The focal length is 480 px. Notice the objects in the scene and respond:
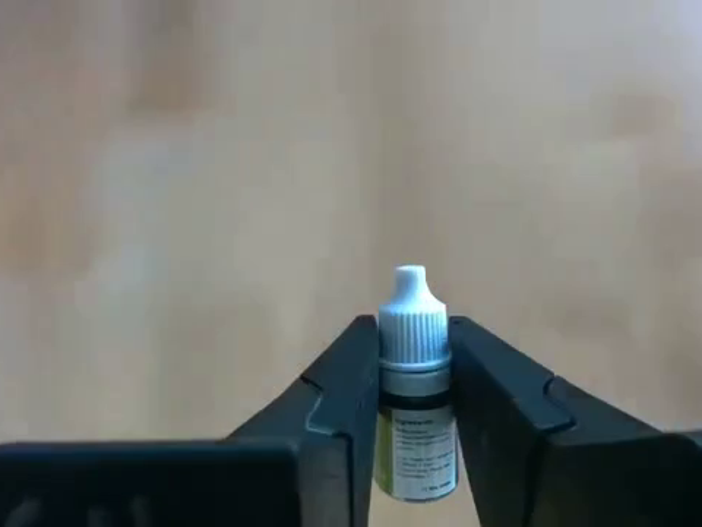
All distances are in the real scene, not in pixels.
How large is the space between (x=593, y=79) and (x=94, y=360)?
0.20 metres

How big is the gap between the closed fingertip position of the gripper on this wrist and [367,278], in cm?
5.9

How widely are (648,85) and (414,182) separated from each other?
0.10 metres

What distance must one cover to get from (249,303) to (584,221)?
0.12 m

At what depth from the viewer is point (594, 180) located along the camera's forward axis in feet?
0.55

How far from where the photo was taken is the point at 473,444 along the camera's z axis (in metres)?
0.08

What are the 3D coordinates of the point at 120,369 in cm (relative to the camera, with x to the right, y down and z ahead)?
(-7.7, 3.6, 16.4)

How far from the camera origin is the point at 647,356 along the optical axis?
6.55 inches

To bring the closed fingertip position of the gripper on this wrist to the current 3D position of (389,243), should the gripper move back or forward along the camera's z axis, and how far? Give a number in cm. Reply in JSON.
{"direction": "forward", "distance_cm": 5.7}

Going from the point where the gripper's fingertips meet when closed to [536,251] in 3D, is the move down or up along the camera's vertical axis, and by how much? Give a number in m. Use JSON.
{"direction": "up", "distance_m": 0.023}

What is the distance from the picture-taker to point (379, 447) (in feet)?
0.32

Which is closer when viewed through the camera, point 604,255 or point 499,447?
point 499,447

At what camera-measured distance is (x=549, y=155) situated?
0.547ft

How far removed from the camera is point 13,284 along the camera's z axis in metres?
0.16

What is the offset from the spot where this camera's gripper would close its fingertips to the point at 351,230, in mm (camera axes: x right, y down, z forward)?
(-16, -30, 57)

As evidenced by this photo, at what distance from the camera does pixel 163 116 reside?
165mm

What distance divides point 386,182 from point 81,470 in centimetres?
14.1

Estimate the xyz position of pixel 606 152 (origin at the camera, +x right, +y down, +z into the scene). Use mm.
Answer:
(93, -40, 167)

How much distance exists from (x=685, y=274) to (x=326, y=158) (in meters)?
0.14

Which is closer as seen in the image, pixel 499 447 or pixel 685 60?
pixel 499 447

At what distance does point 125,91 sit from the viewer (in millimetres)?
165

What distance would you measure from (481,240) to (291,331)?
0.241 ft

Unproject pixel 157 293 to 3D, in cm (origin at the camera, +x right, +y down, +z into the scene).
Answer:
(-6.5, 1.0, 16.4)

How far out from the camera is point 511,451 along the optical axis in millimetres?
67
